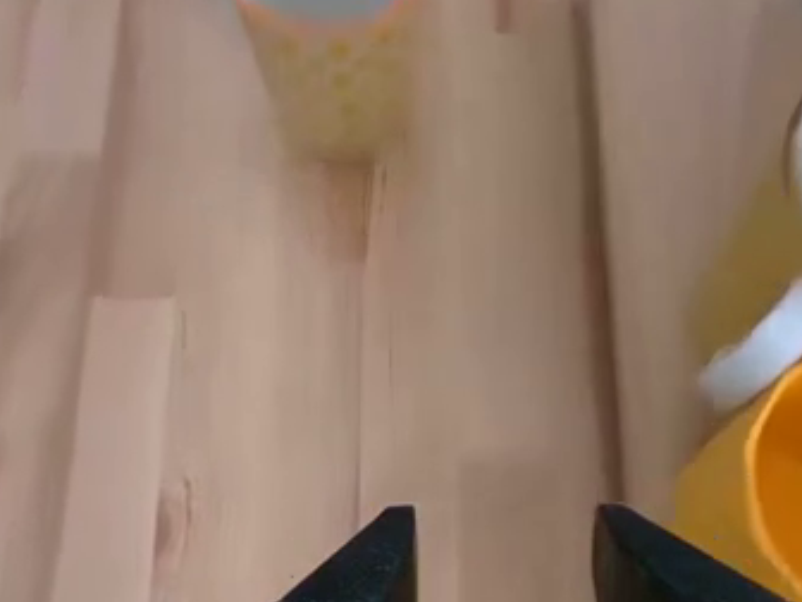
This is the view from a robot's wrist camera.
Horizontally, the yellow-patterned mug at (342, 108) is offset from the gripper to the left.
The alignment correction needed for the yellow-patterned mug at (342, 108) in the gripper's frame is 5.6 cm left and 5.7 cm up.
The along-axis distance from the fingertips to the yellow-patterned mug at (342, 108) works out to 28.4 cm.
